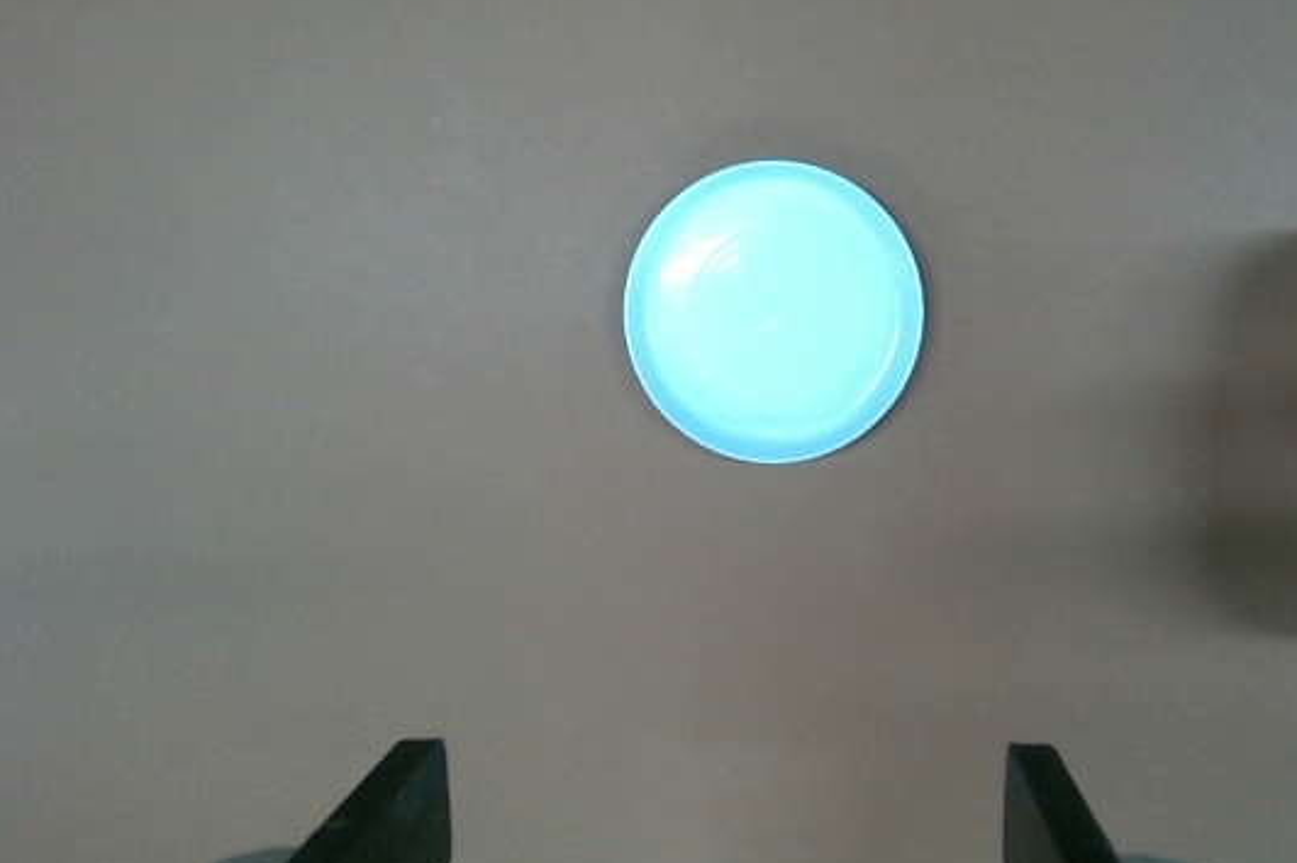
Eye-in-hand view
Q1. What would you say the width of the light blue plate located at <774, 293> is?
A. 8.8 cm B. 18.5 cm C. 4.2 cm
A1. B

